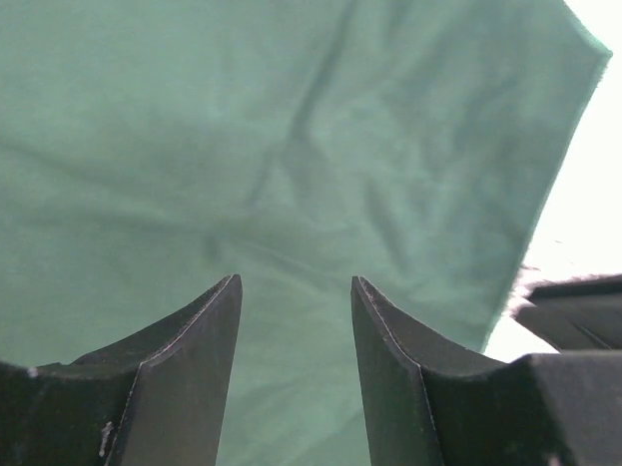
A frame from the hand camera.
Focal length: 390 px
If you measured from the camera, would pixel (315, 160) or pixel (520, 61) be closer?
It looks like pixel (315, 160) is nearer.
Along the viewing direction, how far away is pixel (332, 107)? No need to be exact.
It's 23 cm away.
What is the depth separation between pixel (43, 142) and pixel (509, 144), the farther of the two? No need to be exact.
Something like 11 cm.
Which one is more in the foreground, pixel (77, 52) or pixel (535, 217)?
Going with pixel (77, 52).
